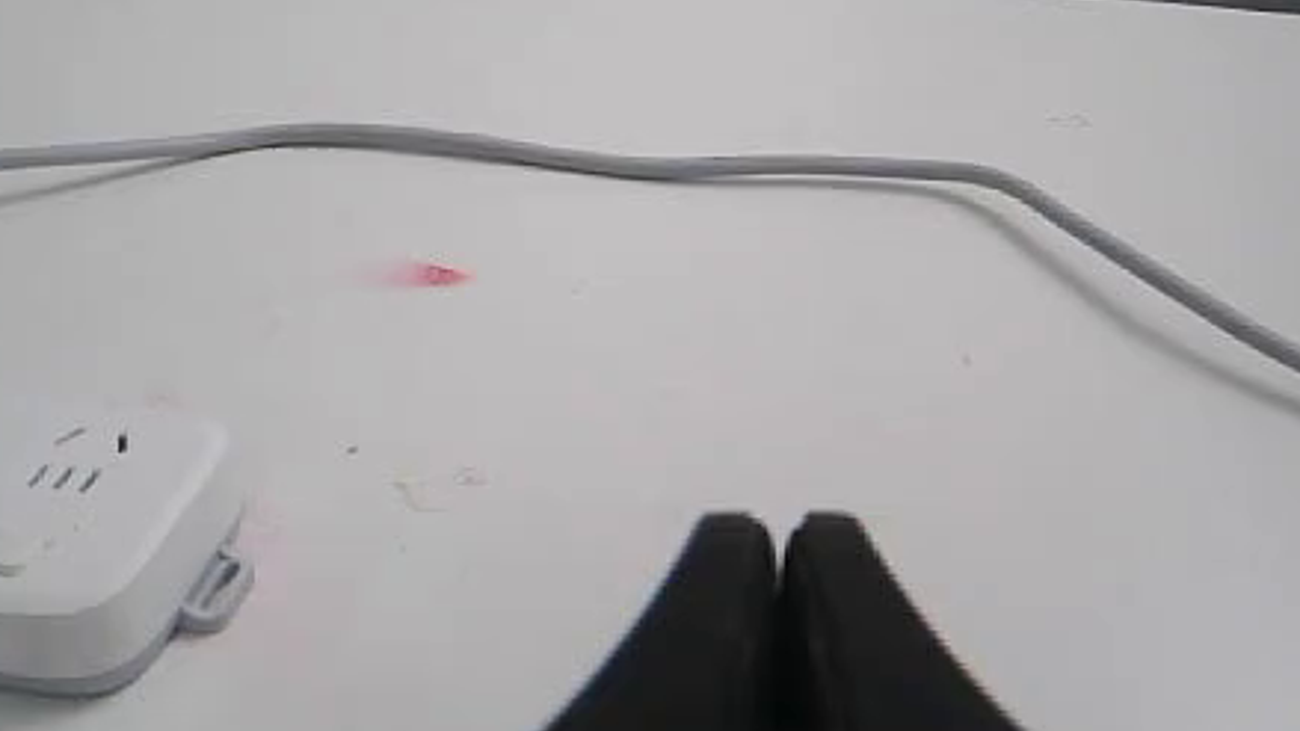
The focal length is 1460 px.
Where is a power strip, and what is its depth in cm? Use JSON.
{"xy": [13, 540], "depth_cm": 33.1}
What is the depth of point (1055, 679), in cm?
34.7
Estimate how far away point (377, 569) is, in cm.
36.9
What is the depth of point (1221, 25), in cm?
66.4
